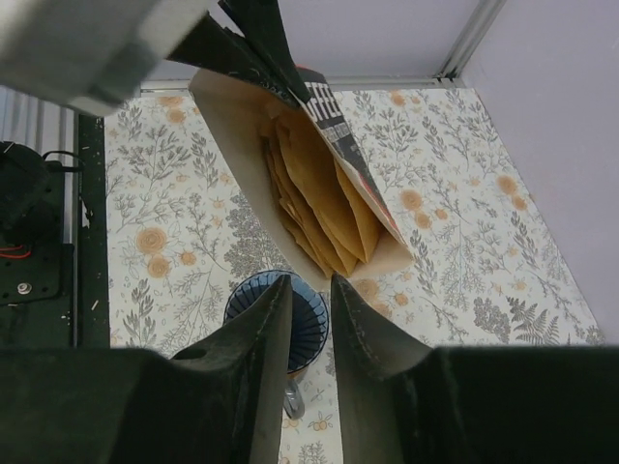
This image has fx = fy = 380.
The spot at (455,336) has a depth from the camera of 21.2 inches.
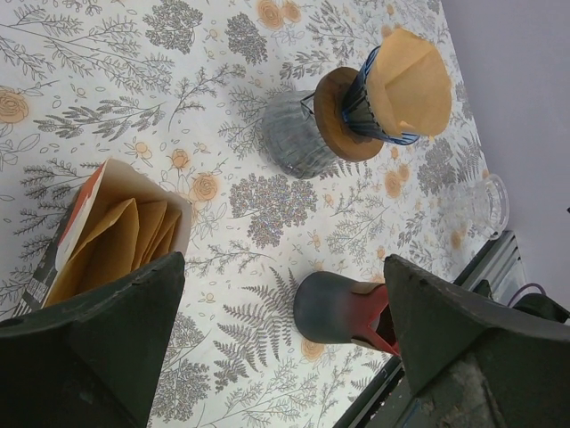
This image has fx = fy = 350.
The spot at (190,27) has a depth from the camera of 14.8 inches.
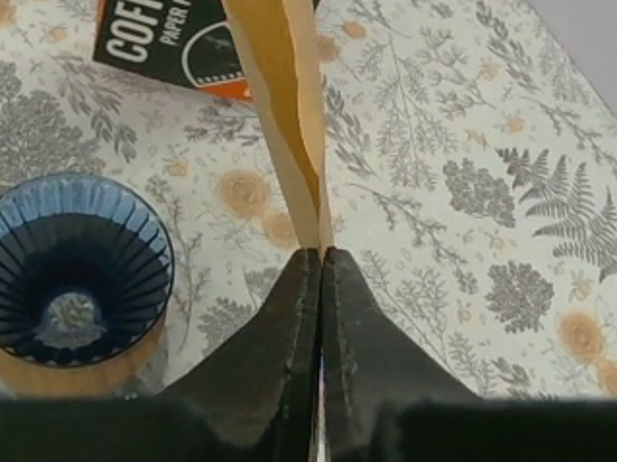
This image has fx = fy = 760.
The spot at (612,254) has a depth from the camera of 25.2 inches.
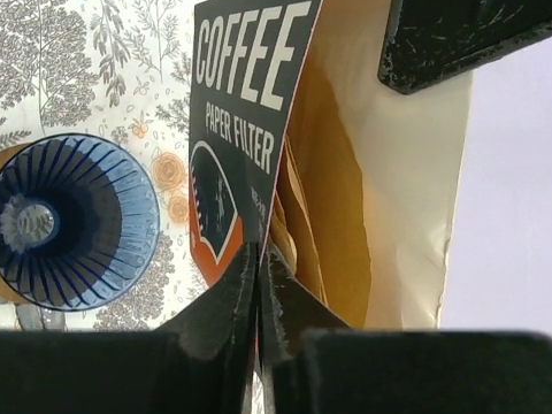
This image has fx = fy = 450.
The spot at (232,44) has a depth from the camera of 5.5 inches.
